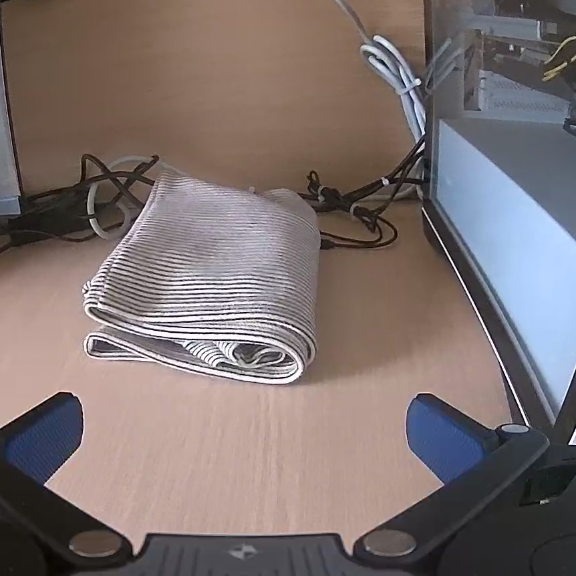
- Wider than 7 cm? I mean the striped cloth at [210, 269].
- yep
